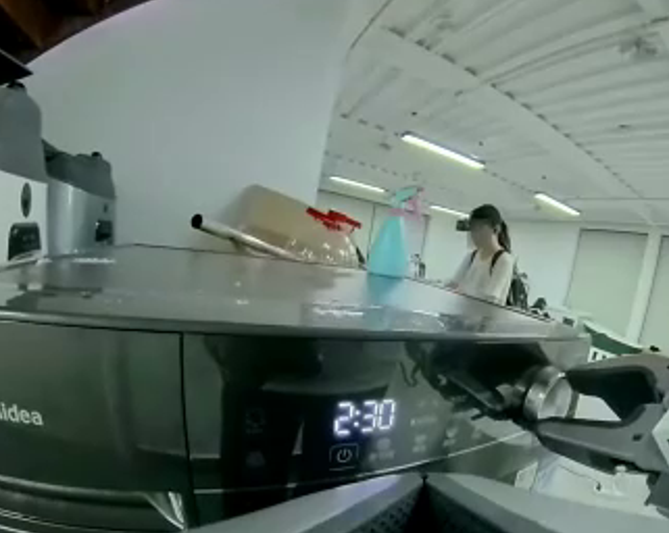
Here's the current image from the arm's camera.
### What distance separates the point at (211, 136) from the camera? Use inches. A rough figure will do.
59

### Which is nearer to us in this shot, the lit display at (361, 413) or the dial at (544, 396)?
lit display

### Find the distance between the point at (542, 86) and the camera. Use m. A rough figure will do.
2.30

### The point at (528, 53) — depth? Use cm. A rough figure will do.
197

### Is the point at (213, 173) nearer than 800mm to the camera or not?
no

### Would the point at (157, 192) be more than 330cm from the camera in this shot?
no

